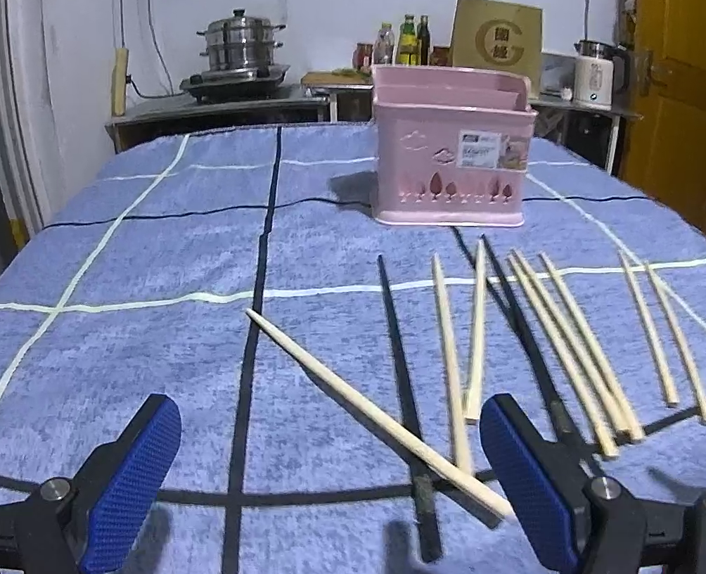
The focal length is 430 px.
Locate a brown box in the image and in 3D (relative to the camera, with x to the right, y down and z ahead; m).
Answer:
(500, 35), at (0.462, -0.767, 1.111)

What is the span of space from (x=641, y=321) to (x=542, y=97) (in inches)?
51.67

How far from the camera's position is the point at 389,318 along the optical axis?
268 mm

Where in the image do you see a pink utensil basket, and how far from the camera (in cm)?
(451, 154), 35.7 cm

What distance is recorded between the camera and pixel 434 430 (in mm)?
194

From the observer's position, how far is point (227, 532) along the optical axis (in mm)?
145

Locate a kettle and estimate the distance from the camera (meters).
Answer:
(598, 74), 1.153 meters

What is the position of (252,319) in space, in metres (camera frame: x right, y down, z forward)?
(-0.063, 0.020, 0.264)

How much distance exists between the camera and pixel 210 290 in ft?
0.950

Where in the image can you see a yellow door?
(681,35)

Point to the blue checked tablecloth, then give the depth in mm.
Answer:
(139, 353), 232 mm

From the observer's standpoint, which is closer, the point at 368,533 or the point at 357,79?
the point at 368,533

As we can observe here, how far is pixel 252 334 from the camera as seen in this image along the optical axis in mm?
252

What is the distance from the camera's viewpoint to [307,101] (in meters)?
1.195

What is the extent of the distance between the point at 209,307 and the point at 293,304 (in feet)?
0.185

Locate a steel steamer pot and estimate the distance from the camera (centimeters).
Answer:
(237, 47), 123.5 centimeters

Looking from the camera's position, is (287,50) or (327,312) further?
(287,50)

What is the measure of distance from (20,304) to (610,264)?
1.619 feet

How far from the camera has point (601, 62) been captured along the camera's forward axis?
3.694ft

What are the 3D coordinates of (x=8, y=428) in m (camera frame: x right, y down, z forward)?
(-0.186, 0.078, 0.171)

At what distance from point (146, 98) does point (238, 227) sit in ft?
4.566

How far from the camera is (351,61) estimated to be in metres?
1.563

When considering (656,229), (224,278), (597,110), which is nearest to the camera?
(224,278)
